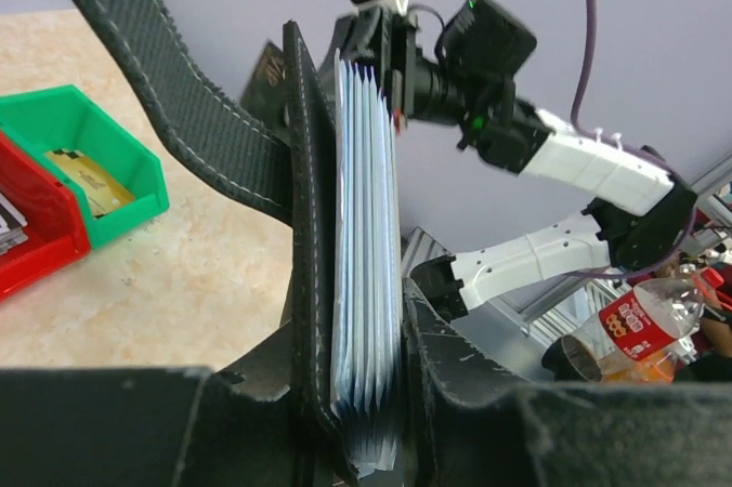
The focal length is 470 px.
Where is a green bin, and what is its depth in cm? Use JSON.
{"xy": [49, 119], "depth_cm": 54.8}
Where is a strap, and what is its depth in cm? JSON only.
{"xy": [221, 143], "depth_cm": 10.0}
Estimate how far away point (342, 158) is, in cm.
10.7
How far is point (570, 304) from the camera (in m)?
1.160
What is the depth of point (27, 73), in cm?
64.3
